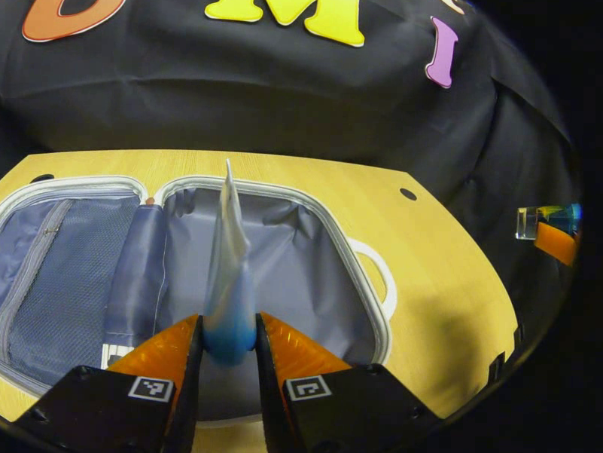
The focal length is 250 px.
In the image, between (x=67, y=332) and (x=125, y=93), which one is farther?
(x=125, y=93)

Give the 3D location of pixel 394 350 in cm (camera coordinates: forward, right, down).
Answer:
(25.3, 13.3, 17.4)

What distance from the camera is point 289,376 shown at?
78mm

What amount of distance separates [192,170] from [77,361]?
1.342 ft

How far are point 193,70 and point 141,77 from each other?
0.107m

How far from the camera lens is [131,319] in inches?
4.76

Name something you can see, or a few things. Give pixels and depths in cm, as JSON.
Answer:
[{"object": "table", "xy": [429, 258], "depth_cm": 42.6}]

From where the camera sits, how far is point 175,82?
0.337 meters

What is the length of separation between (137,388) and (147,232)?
175mm

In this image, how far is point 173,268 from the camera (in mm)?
227

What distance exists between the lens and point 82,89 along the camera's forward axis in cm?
24.3

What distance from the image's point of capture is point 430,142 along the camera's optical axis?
26.55 inches

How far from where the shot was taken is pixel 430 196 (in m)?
0.663

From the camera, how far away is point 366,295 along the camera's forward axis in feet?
0.676

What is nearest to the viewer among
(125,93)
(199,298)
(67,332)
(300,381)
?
(300,381)

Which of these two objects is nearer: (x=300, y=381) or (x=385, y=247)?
(x=300, y=381)

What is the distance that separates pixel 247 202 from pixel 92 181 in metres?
0.211

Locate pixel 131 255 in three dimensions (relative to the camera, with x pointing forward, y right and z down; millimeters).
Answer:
(159, -137, 30)
